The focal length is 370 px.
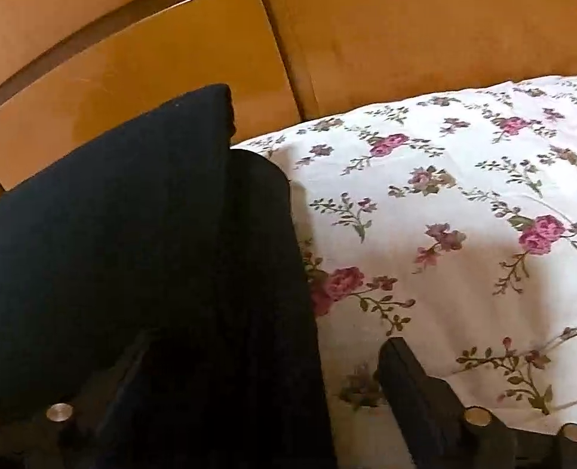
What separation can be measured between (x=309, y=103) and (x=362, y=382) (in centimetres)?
26.6

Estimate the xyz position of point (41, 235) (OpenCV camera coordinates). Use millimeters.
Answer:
(-112, 0, 140)

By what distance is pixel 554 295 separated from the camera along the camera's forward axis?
0.391ft

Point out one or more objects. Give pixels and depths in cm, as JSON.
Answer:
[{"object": "pants", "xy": [131, 279], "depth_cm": 12.1}, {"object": "bedspread", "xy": [543, 279], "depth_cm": 12.6}]

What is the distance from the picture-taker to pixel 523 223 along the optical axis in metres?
0.15

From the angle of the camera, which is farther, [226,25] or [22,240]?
[226,25]

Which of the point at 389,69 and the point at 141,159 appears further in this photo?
the point at 389,69

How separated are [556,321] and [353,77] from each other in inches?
10.49

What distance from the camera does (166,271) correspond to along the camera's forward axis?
12.1 cm

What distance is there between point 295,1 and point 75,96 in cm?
22.7

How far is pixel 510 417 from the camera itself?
0.09m

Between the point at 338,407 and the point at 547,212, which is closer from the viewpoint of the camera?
the point at 338,407

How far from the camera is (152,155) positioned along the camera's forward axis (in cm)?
15.2

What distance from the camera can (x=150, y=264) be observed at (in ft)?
0.40

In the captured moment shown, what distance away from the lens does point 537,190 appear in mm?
163

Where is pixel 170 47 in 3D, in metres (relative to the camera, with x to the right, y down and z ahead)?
(-0.102, -0.166, 0.284)

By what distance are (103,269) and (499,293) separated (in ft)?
0.51

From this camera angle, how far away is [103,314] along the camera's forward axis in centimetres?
11.5
